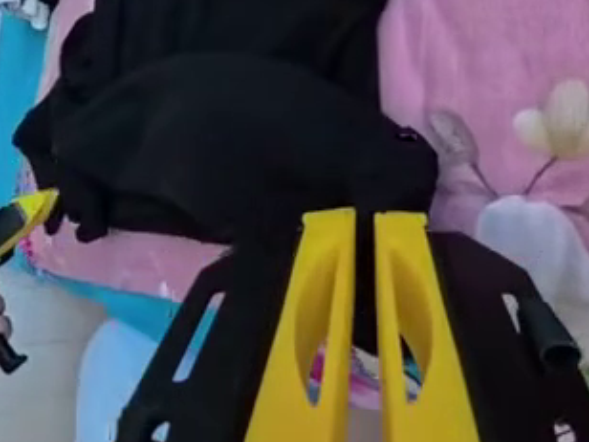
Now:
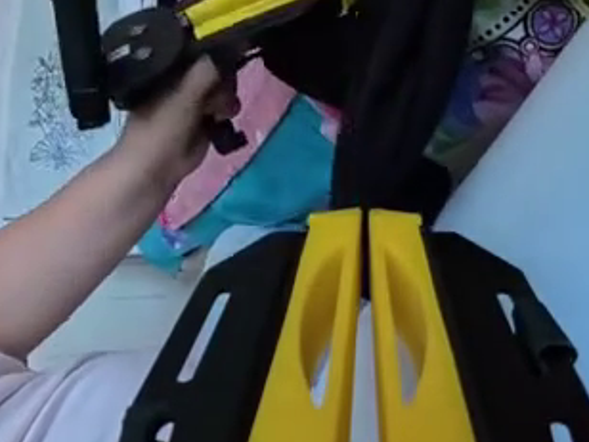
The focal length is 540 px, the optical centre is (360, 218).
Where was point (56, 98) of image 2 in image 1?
out of view
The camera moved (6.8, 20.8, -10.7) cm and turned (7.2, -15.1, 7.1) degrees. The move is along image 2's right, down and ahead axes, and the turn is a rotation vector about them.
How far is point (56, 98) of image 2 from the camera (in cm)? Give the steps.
Match in image 1: out of view, so can't triangulate
Depth by eye ≈ 131.1 cm
